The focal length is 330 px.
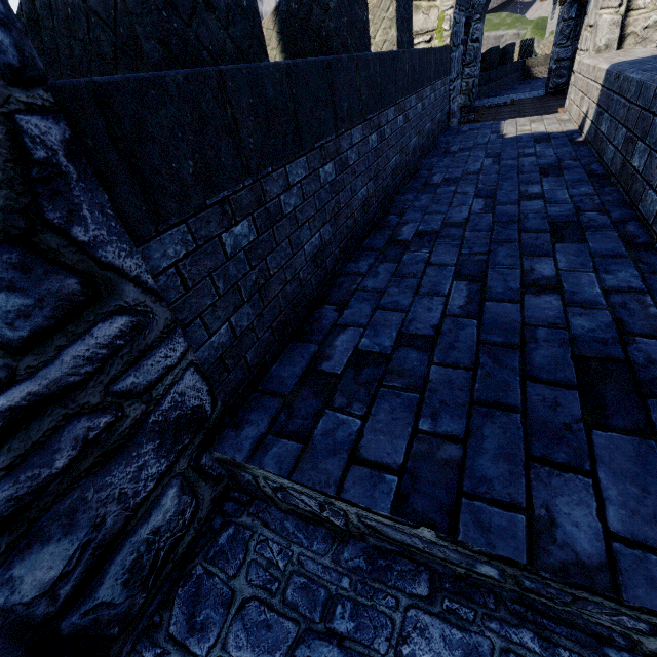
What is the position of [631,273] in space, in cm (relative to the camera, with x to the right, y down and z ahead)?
(233, -42, 252)

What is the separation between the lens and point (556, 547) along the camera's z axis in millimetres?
1274

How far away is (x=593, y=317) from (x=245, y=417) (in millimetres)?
2384

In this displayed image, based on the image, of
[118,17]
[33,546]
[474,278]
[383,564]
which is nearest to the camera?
[33,546]

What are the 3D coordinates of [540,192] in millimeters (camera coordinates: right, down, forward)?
(2685, -1723, 4160)

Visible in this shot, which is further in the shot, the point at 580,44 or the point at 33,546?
the point at 580,44

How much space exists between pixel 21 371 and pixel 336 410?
55.5 inches

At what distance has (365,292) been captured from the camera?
295 centimetres

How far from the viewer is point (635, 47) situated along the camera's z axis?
660 centimetres

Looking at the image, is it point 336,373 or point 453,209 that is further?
point 453,209

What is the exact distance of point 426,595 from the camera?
157 centimetres

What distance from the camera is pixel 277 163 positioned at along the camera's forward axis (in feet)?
7.19

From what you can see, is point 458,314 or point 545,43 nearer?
point 458,314

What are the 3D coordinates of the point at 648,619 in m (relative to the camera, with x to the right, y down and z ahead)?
(1.10, 1.00, 1.13)

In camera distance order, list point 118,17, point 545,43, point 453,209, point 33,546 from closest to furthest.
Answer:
point 33,546, point 118,17, point 453,209, point 545,43

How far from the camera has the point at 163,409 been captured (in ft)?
5.12

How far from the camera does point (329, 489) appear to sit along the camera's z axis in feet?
5.23

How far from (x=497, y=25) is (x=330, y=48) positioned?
8948 centimetres

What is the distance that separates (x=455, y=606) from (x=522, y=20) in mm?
94567

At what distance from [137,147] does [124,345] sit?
81 centimetres

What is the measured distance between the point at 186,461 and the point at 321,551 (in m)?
0.88

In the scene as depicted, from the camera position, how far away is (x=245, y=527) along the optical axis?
1.95 meters

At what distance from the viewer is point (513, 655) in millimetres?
1371
